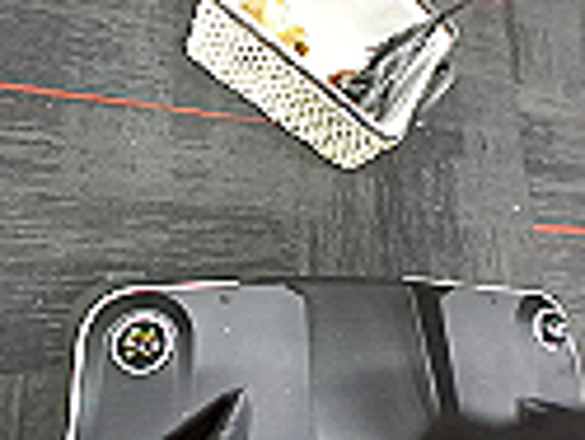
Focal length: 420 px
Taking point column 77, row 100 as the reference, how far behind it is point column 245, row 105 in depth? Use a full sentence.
The distance from the camera to point column 245, row 105 exceeds that to point column 77, row 100 by 0.112m.
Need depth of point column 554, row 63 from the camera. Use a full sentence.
Seen from the camera, point column 554, row 63 lies at a depth of 1.180m.
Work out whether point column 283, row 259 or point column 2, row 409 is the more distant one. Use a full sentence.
Measured from the camera, the farther of point column 283, row 259 and point column 2, row 409 is point column 283, row 259.
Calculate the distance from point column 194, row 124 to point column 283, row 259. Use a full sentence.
The distance from point column 194, row 124 to point column 283, row 259 is 0.289m.
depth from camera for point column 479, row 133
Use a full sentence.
Point column 479, row 133 has a depth from the camera of 1.014m.
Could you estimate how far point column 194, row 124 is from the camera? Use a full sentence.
From where the picture was taken, point column 194, row 124 is about 0.754m away.
